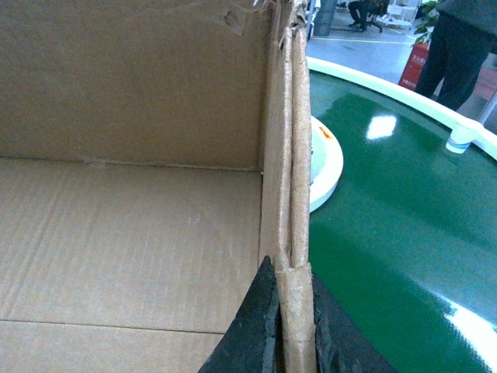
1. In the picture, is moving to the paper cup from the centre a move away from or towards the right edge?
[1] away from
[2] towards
[2] towards
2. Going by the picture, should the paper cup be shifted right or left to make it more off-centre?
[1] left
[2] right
[2] right
